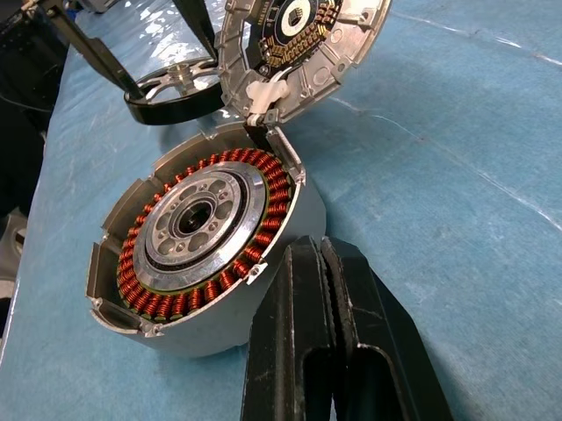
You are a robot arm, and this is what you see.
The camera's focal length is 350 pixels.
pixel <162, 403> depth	128mm
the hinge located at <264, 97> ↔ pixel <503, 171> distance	93mm
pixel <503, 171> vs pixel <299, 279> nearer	pixel <299, 279>
